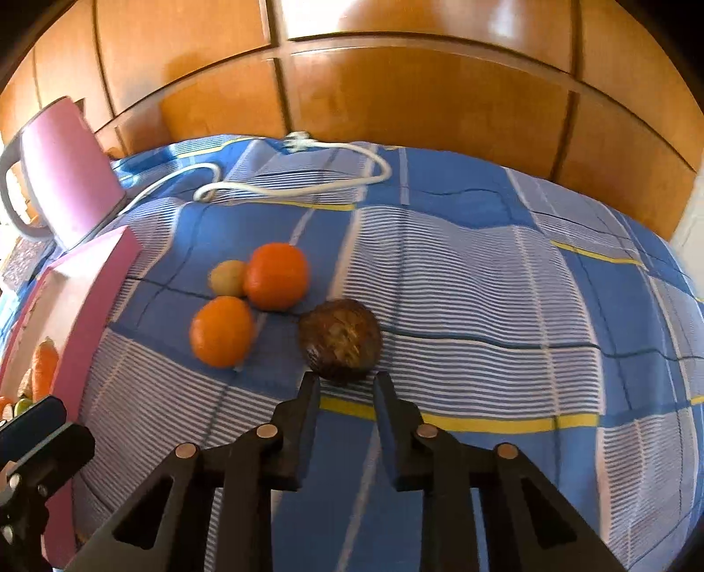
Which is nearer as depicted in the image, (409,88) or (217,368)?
(217,368)

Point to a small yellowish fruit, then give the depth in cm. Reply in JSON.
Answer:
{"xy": [226, 276], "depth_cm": 15.0}

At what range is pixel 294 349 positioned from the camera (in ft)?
0.455

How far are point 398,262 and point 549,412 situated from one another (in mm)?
128

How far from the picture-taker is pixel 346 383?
0.410 feet

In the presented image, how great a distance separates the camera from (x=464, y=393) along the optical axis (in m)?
0.116

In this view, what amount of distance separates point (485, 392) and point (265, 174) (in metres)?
0.268

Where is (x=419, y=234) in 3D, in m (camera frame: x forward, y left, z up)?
(0.183, -0.052, 0.052)

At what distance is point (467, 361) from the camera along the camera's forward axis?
12.5 cm

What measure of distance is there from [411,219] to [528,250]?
93 millimetres

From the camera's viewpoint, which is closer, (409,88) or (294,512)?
(294,512)

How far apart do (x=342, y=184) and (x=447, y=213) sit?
0.294 ft

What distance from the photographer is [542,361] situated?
119mm

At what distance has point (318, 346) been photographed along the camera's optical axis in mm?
118

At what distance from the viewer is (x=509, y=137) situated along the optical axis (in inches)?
9.88

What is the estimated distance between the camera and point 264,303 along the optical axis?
141 millimetres

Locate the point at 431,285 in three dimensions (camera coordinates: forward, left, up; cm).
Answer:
(15.6, -5.2, 1.3)

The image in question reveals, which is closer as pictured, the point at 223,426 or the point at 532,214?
the point at 223,426

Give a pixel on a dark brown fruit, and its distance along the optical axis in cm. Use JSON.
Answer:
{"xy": [339, 339], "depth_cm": 11.7}
